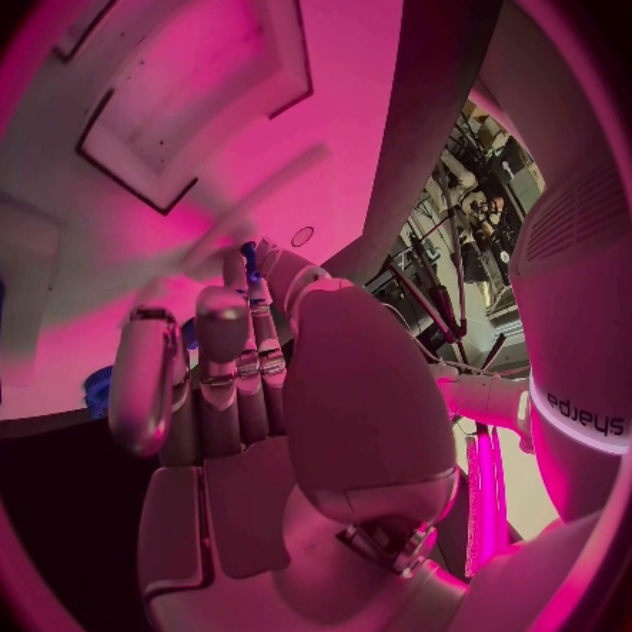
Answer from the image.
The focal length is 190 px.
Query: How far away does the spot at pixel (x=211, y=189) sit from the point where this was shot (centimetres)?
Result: It's about 7.9 centimetres away.
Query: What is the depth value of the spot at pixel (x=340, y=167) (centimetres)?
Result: Maybe 12.2 centimetres.
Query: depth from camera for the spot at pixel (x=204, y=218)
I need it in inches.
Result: That's 3.6 inches.
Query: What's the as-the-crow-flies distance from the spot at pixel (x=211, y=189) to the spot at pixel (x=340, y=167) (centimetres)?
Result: Best guess: 8.9 centimetres.
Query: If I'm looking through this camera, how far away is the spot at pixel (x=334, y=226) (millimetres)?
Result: 187 millimetres or so.
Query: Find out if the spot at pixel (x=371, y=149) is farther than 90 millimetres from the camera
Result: Yes
